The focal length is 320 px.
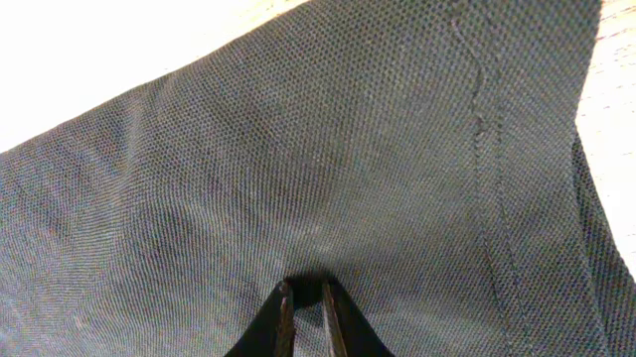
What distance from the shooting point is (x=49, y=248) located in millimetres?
101

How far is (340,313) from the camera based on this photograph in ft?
0.23

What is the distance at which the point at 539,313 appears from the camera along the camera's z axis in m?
0.08

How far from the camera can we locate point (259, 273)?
9.5 cm

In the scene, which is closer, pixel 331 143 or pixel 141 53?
pixel 331 143

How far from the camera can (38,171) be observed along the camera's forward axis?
3.71 inches

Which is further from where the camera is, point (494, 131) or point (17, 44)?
point (17, 44)

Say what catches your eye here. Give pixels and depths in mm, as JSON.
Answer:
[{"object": "black shirt", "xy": [348, 178], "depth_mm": 78}]

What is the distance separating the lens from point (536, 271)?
8.2 cm

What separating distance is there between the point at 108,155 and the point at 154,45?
34 mm

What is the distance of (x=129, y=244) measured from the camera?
0.299ft

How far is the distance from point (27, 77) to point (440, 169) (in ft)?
0.42

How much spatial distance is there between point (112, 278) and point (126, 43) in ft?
0.23

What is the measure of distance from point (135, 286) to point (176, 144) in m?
0.05

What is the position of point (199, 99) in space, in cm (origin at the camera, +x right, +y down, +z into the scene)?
(-2.6, -1.8, 7.3)

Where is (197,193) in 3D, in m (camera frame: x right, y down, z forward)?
(-0.030, 0.004, 0.081)

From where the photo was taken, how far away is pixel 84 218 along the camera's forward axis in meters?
0.09
